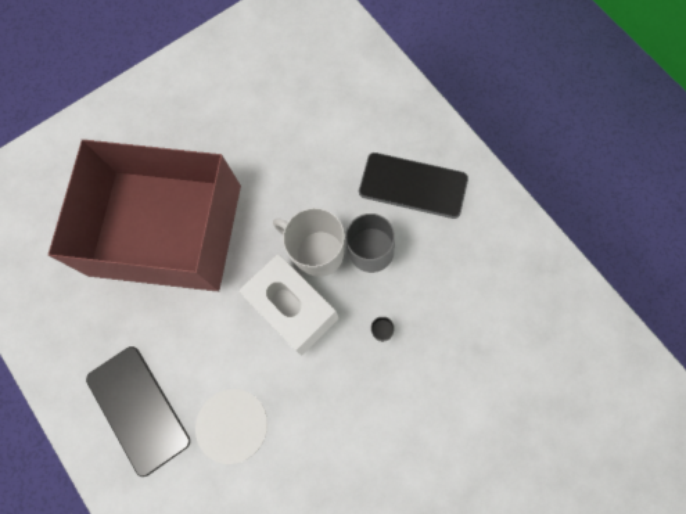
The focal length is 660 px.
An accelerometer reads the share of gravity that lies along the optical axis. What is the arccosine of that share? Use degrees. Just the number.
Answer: 16
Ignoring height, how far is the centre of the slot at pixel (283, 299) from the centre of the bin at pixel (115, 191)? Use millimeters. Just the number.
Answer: 213
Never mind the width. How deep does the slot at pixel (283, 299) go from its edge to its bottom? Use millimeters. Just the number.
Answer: 49
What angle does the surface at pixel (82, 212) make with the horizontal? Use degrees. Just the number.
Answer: 90
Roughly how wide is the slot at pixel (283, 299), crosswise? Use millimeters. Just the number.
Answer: 28
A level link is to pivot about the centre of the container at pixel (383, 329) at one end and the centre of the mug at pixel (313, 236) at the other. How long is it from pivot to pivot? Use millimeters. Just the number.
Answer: 139
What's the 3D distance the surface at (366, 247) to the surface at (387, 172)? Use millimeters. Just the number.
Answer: 116
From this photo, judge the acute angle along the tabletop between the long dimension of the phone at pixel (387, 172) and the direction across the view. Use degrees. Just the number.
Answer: 15
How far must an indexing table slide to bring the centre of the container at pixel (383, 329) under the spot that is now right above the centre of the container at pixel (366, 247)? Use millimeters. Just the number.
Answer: 113
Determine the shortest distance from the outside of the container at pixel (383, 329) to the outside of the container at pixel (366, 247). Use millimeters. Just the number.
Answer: 66
